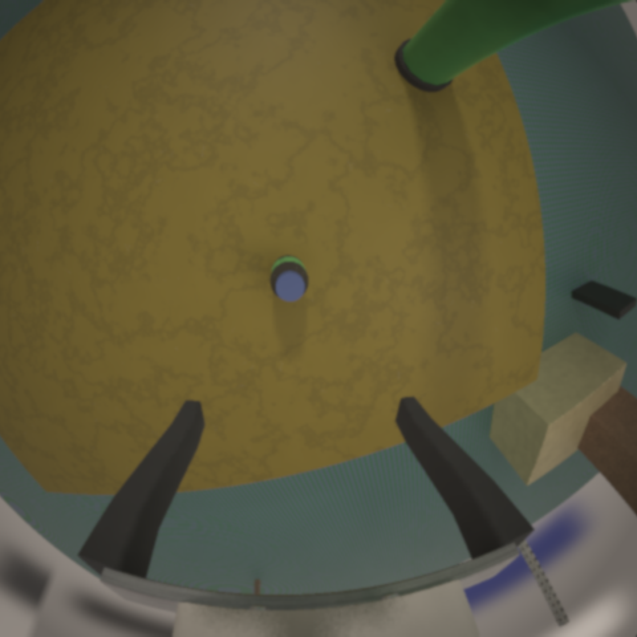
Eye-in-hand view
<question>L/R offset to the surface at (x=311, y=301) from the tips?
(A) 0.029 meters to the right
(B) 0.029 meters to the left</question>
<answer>(A)</answer>
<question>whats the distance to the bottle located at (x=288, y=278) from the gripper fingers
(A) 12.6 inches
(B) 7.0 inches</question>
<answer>(B)</answer>
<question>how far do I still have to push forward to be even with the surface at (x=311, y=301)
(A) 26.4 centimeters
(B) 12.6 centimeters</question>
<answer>(A)</answer>
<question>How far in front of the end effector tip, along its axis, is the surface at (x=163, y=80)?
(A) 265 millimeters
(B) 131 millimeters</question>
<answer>(A)</answer>
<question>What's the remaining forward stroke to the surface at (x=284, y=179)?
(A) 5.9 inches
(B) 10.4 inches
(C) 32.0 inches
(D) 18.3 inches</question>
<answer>(B)</answer>
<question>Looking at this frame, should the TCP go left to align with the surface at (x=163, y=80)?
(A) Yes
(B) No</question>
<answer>(A)</answer>
